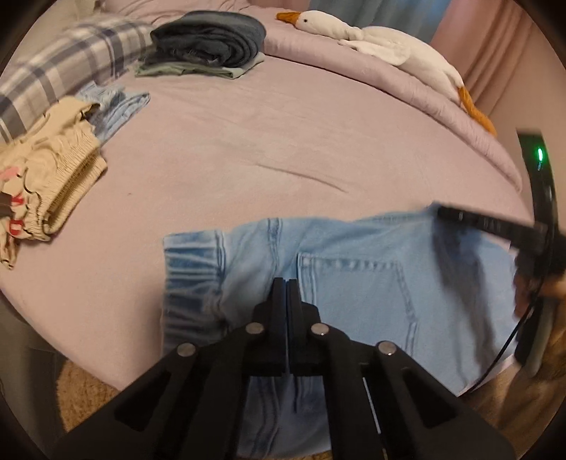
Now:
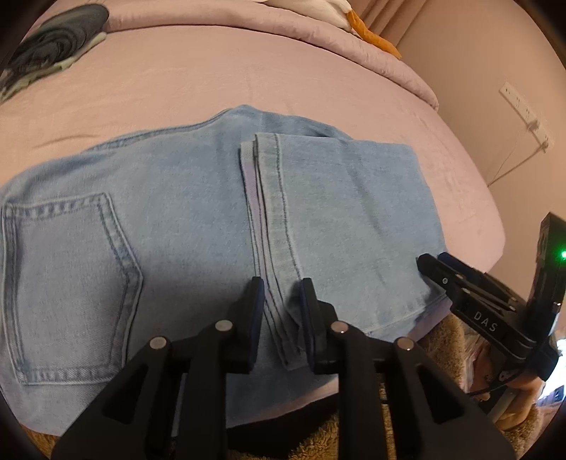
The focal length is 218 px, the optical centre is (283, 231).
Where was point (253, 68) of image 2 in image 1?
[420, 155]
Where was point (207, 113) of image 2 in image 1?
[414, 202]
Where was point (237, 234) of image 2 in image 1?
[445, 299]
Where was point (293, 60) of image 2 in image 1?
[436, 145]
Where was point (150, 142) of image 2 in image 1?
[407, 225]
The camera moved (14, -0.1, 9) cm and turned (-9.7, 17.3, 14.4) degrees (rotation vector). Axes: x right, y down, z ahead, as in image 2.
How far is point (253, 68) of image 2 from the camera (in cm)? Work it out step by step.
Match in image 1: (420, 155)
Lens distortion: too large to triangulate
Depth ≈ 24.7 cm
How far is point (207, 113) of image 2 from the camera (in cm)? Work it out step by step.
Match in image 1: (414, 202)
Lens distortion: too large to triangulate
Depth ≈ 17.0 cm
